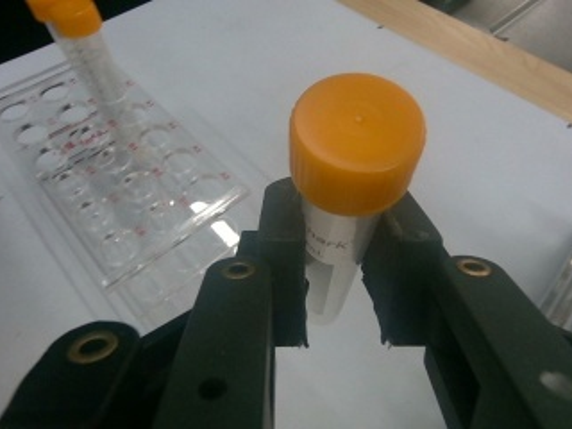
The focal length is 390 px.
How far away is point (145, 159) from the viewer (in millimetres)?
204

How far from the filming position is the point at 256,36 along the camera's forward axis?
382 millimetres

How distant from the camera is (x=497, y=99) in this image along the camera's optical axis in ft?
1.073

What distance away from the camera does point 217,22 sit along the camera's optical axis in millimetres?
396

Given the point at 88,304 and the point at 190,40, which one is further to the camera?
the point at 190,40

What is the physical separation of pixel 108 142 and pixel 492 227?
24.4 cm

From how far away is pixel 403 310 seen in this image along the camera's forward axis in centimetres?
7.7

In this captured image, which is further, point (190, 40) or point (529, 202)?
point (190, 40)

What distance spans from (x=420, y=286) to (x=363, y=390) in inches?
5.99

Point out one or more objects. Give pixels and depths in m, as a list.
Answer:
- orange cap (356,142): 0.050 m

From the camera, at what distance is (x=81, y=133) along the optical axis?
21.7cm

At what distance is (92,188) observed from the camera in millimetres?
196

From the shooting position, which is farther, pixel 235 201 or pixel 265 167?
pixel 265 167

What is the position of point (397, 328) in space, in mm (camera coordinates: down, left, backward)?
(23, -23, -79)

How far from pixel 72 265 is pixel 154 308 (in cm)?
6.4

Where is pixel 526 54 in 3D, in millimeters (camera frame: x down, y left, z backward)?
(-169, -254, -395)

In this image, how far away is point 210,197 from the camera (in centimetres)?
18.9

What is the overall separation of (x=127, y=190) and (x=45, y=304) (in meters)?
0.100
